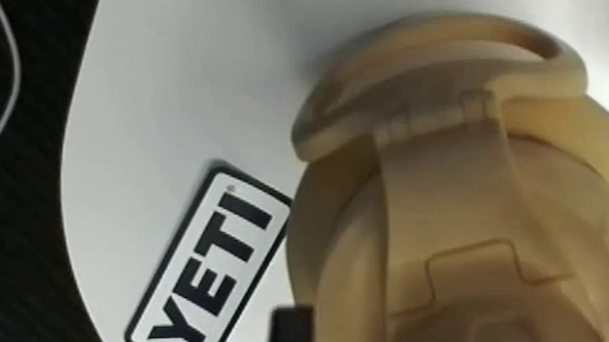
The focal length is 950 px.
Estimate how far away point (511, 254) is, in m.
0.172
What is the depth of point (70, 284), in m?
1.367
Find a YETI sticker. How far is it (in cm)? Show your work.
Position in the image: (230, 232)
Edges: (167, 249), (249, 295)
Size in pixels = sqrt((249 - 167)^2 + (295 - 249)^2) = 94 px
Physical size ≈ 4.4 cm
Distance from the camera = focal length * physical size / size in pixels = 950 * 4.4 / 94 = 44.5 cm
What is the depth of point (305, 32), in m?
0.402
